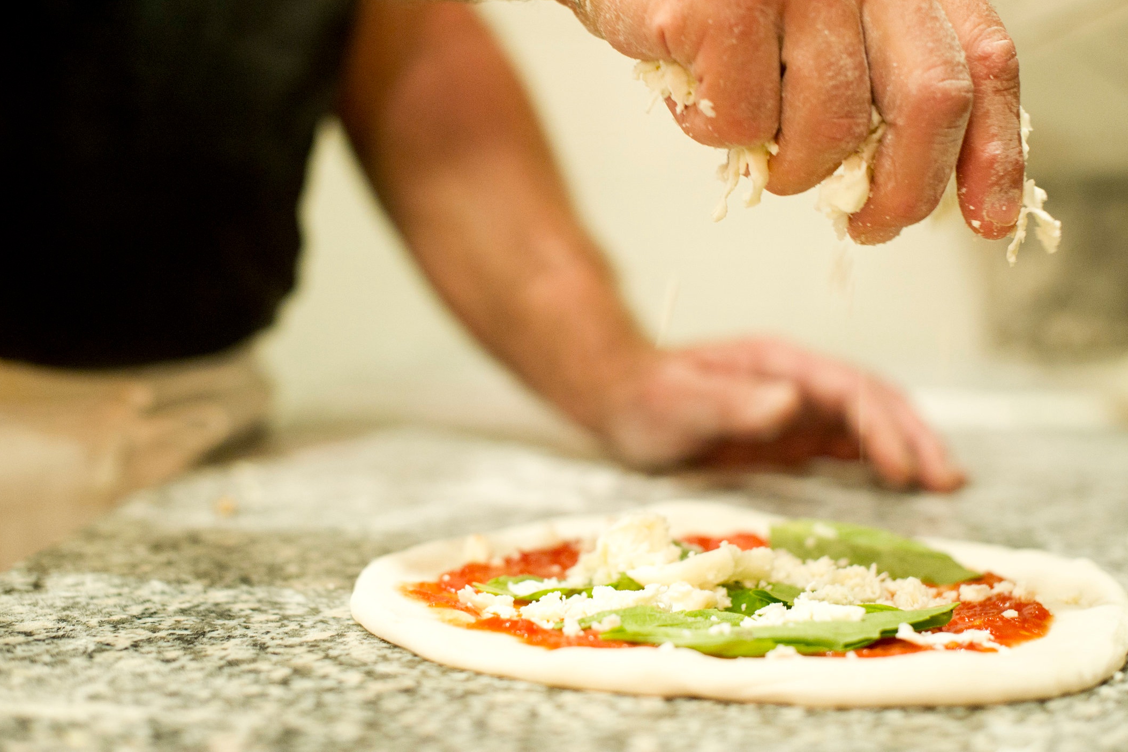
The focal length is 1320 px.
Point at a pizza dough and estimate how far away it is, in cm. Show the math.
Location: (768, 677)
Endpoints: (351, 608), (1127, 645)
Size in pixels = √((1127 - 351)² + (645 - 608)²) = 777 px
Actual size ≈ 25.5 cm
Depth = focal length × actual size / size in pixels = 1320 × 25.5 / 777 = 43.3 cm
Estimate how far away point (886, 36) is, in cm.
43.5
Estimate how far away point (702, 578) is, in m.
0.47
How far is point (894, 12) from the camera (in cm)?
43.2
